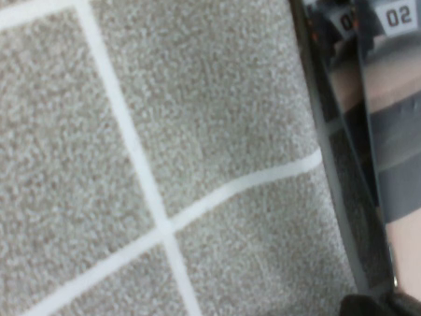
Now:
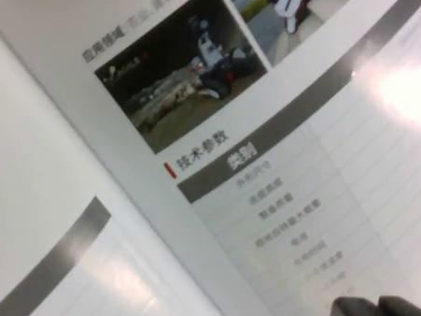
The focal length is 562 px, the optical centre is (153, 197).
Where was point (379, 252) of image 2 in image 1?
out of view
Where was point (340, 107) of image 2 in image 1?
out of view
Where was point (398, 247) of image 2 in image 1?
out of view
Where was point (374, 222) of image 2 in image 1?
out of view
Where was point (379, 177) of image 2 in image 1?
out of view
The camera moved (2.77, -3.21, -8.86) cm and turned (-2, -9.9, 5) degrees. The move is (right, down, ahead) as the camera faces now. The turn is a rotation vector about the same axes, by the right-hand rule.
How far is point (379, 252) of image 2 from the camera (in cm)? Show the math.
Match in image 1: out of view, so can't triangulate
Depth by eye ≈ 21.6 cm
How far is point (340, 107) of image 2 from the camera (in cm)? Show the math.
Match in image 1: out of view, so can't triangulate
Depth by eye ≈ 20.5 cm
